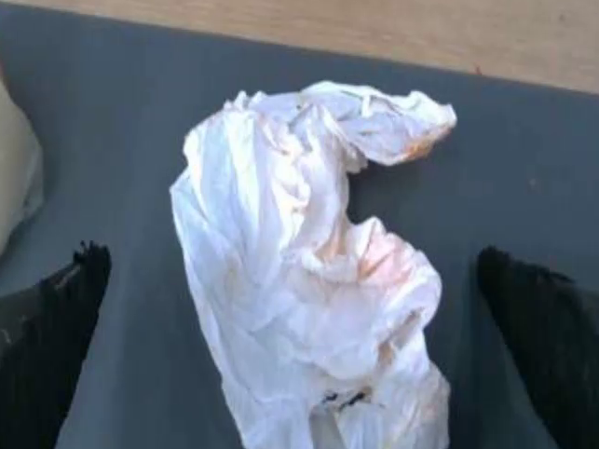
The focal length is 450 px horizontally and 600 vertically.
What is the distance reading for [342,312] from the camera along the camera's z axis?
0.105m

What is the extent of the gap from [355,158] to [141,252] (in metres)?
0.062

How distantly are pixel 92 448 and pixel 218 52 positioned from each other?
101 mm

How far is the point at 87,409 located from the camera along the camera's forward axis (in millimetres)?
109

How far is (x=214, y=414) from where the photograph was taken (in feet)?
0.361

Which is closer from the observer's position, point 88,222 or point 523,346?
point 523,346

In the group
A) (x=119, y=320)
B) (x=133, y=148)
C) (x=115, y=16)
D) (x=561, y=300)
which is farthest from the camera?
(x=115, y=16)

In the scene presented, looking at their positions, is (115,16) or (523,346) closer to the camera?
(523,346)

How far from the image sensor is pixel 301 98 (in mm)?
136

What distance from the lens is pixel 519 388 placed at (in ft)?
0.378

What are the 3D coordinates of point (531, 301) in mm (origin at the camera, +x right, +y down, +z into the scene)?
(51, 13, 104)

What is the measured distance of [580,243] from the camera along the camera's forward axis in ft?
0.426

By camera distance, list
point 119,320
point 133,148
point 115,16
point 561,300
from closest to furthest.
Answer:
point 561,300 < point 119,320 < point 133,148 < point 115,16

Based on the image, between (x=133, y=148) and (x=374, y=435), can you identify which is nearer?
(x=374, y=435)

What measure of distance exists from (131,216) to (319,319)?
61 mm

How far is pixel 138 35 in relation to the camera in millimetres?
158

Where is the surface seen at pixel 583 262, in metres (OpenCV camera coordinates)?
(0.076, 0.008, 0.128)

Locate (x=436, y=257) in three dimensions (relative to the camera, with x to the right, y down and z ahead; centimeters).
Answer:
(3.7, 0.7, 12.7)

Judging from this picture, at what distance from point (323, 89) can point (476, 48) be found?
5.8 cm

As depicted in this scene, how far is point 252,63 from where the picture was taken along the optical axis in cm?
15.3

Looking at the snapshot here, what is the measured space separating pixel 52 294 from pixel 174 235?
0.134ft

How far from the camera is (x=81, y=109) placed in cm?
14.4

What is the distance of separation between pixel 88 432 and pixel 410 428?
0.252 ft
